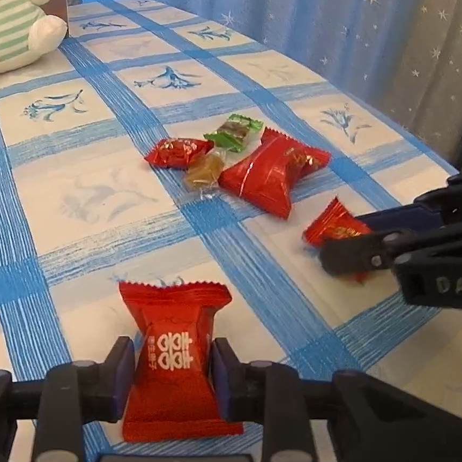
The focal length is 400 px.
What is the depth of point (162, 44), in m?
0.42
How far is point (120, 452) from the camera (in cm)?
13.9
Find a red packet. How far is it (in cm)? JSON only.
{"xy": [172, 402], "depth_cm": 13.3}
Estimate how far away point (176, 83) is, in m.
0.34
